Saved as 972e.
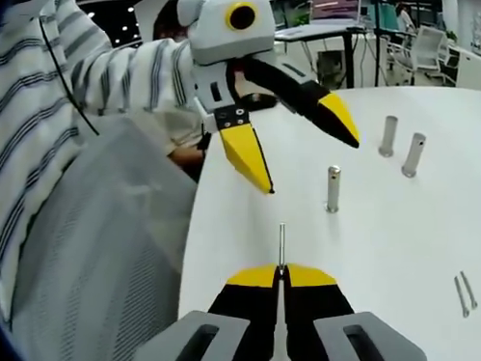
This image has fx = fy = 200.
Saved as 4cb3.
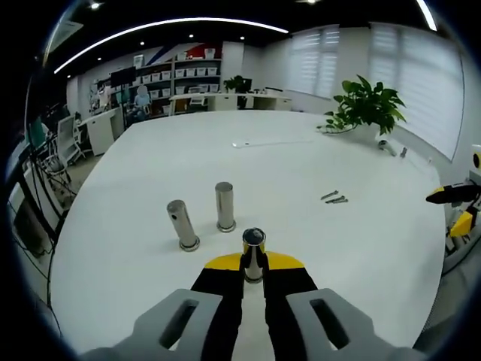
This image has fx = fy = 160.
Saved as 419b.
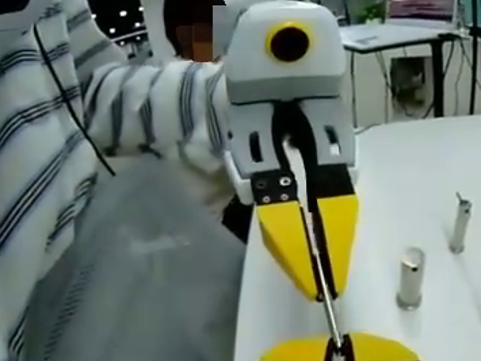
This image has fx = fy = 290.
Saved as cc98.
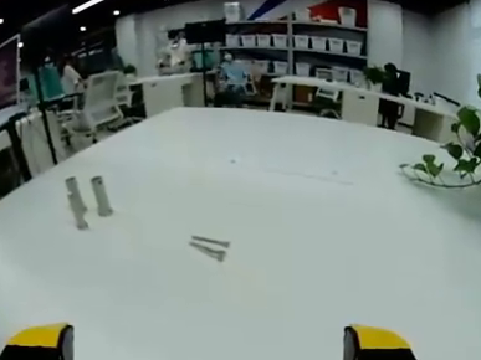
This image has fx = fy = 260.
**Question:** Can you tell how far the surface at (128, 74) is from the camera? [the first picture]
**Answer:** 23 cm.

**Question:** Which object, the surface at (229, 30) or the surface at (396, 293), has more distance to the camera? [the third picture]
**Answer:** The surface at (396, 293).

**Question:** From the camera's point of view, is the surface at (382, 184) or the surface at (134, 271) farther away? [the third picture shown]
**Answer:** The surface at (382, 184).

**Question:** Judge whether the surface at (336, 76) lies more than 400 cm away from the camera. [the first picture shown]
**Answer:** No.

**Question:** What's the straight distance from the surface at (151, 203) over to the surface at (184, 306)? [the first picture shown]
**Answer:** 14 cm.

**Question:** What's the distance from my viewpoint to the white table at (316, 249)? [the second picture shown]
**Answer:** 18 cm.

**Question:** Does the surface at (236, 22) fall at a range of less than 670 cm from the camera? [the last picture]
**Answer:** Yes.

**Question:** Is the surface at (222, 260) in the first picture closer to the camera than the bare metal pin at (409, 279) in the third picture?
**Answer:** No.

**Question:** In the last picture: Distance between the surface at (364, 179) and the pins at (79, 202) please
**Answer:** 56 cm.

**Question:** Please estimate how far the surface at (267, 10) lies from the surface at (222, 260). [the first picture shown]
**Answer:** 26 cm.

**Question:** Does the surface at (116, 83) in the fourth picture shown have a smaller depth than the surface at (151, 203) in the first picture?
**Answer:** No.

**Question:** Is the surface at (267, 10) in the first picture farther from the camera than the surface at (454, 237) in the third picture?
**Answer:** No.

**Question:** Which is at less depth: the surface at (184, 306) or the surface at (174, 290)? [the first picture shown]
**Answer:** The surface at (184, 306).

